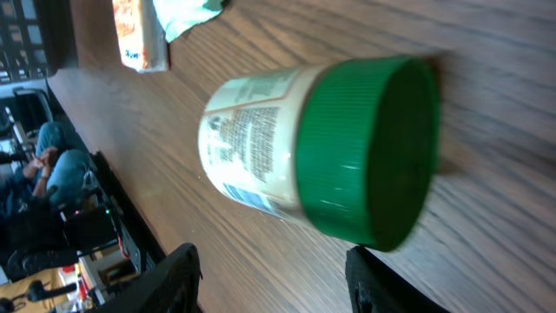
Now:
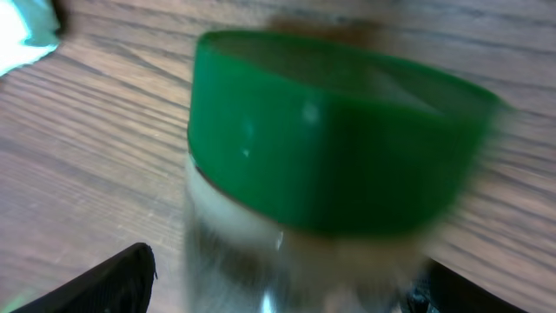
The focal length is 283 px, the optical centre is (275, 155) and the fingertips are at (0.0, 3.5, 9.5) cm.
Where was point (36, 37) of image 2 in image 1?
[209, 4]
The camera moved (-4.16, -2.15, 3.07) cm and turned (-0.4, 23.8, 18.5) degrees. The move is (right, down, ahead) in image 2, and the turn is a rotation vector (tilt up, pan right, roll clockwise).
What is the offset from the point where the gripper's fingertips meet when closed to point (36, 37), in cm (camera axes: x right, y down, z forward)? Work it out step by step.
In image 1: (209, 4)
Lens distortion: small
With the camera's turn undone = (209, 4) rotated by (0.4, -23.8, -18.5) degrees = (0, 20)
Parallax in x = 0 - 36 = -36 px
Pixels from centre = 0 - 275 = -275 px
Depth = (focal length * move right - pixels from centre * move ahead) / parallax = (283 * (-4.16) - (-275) * 3.07) / (-36) = (-1177.28 - (-844.25)) / (-36) = -333.03 / (-36) = 9.3 cm
Right of the camera = (x - centre x) * depth / focal length = (36 - 275) * 9.3 / 283 = -7.9 cm
Down from the camera = (y - centre y) * depth / focal length = (37 - 155) * 9.3 / 283 = -3.9 cm
From the fingertips = (right, down, depth) - fingertips = (-7.9, -3.9, 9.3) - (0.0, 3.5, 9.5) = (-7.9, -7.4, -0.2) cm
Between the fingers? no
